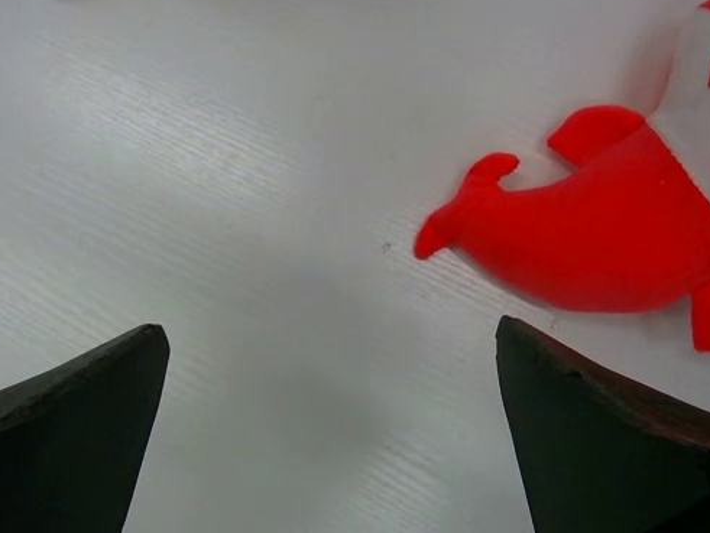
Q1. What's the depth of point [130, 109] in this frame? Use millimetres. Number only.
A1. 287

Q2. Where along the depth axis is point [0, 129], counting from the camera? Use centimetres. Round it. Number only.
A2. 29

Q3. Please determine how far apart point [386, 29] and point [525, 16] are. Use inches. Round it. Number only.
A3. 3

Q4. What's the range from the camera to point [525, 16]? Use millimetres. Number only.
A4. 284

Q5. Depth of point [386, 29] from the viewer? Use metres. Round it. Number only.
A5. 0.28

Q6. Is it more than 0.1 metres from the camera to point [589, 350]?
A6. yes

